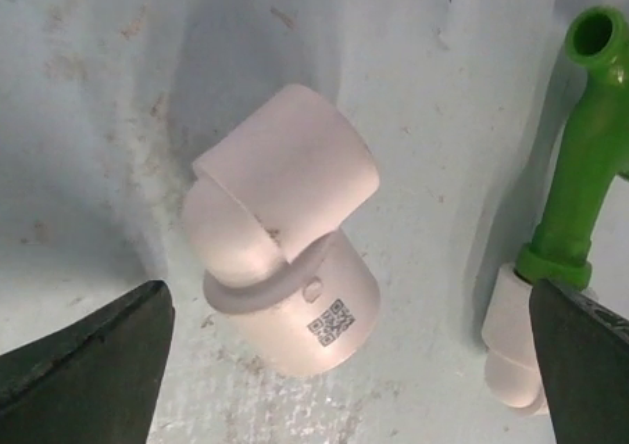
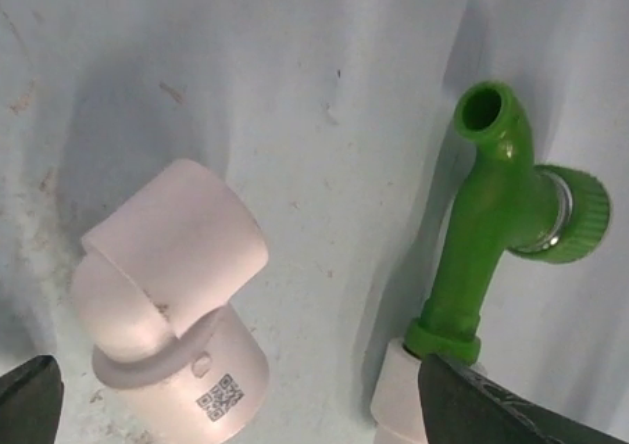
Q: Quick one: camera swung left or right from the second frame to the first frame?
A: Left
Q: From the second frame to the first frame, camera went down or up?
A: Down
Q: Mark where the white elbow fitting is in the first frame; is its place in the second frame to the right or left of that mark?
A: Left
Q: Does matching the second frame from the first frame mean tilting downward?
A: No
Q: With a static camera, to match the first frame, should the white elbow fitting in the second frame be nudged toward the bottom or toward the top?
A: Toward the top
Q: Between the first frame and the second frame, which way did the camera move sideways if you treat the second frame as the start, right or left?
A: Left
